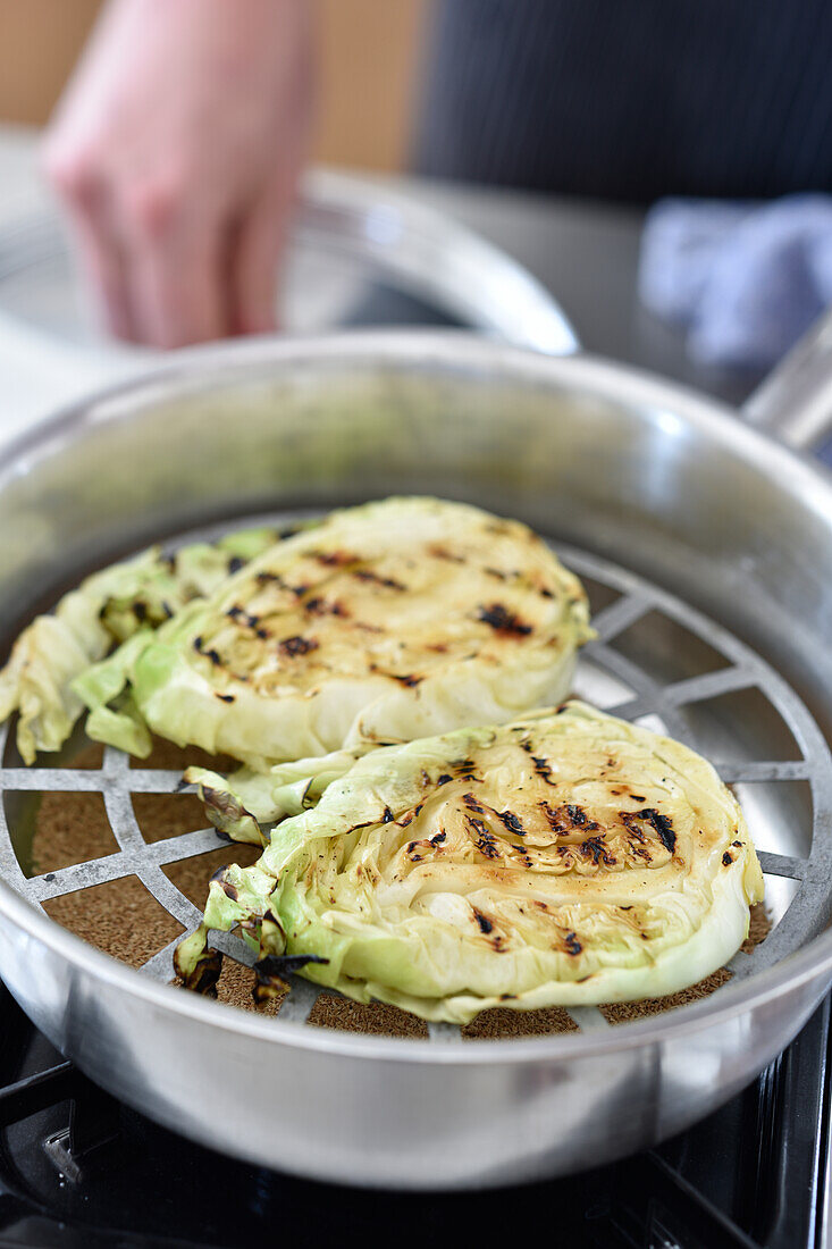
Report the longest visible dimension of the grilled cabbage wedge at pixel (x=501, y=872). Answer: 6.3 inches
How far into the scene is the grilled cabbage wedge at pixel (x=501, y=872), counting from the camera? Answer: 20.6 inches
